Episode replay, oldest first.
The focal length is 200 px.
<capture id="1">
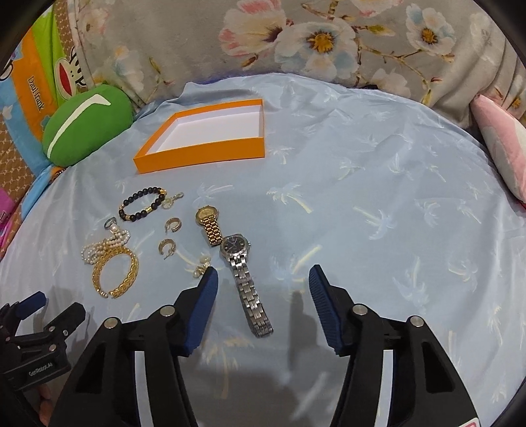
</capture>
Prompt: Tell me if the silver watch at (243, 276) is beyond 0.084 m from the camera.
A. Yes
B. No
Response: A. Yes

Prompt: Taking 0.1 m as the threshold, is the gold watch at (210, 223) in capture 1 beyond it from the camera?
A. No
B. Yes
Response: B. Yes

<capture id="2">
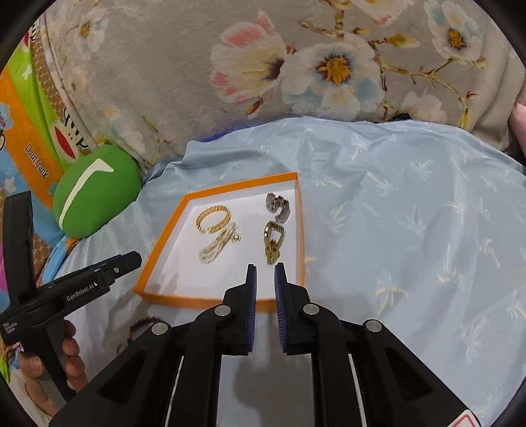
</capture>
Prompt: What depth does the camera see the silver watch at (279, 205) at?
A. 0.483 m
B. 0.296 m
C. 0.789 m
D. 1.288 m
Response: B. 0.296 m

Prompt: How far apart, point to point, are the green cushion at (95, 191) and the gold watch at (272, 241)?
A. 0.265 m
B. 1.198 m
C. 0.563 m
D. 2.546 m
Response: C. 0.563 m

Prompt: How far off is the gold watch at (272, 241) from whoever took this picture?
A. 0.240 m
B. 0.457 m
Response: A. 0.240 m

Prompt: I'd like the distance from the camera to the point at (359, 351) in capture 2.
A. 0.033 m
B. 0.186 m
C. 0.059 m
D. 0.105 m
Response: C. 0.059 m

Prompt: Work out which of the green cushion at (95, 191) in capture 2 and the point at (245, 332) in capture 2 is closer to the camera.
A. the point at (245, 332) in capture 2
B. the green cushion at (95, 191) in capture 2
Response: A. the point at (245, 332) in capture 2

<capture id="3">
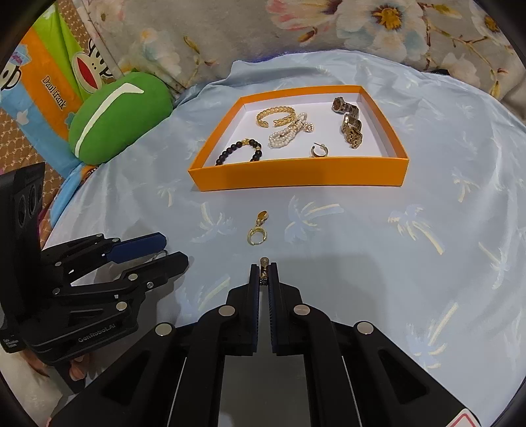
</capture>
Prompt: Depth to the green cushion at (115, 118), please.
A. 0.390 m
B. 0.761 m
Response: A. 0.390 m

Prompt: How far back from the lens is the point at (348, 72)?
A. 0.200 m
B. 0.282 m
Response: B. 0.282 m

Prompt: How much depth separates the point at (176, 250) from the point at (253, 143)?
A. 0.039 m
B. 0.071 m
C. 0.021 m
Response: B. 0.071 m

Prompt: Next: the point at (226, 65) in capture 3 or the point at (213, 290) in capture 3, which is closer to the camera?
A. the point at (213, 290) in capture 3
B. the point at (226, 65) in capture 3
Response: A. the point at (213, 290) in capture 3

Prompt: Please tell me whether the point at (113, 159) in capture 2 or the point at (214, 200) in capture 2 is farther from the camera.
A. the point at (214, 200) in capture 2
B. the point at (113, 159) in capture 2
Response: B. the point at (113, 159) in capture 2

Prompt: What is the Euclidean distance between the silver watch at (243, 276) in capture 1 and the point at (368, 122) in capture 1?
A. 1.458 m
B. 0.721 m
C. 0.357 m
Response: C. 0.357 m

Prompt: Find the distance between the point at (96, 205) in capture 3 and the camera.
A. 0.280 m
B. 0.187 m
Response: A. 0.280 m

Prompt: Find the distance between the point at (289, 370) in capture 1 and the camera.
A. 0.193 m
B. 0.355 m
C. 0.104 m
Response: C. 0.104 m

